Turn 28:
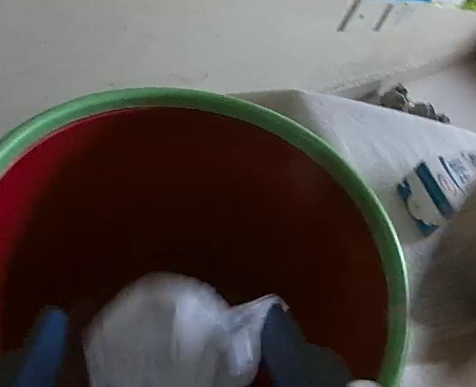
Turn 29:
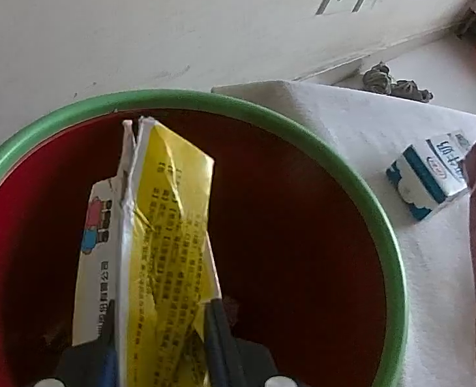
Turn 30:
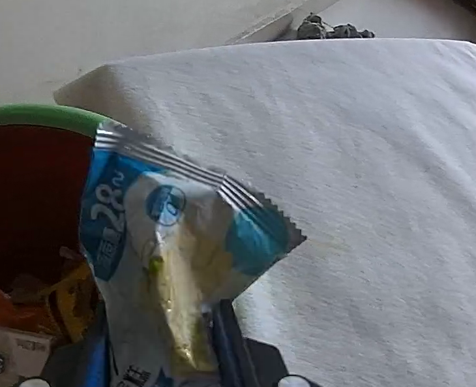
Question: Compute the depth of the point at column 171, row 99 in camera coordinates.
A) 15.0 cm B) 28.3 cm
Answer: B

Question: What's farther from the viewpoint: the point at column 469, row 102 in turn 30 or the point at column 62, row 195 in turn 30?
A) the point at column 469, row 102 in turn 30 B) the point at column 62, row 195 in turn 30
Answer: A

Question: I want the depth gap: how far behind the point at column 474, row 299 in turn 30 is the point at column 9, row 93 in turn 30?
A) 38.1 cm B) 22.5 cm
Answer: B

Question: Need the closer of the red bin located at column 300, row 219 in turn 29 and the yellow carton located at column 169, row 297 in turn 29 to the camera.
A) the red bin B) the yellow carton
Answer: B

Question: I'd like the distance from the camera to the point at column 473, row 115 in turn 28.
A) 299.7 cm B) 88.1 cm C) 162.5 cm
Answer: C

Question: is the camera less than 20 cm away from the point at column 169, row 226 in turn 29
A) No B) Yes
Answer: B

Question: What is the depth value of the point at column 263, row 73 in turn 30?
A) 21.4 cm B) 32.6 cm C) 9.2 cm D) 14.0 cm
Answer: B

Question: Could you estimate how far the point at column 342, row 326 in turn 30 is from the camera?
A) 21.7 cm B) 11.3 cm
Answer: A

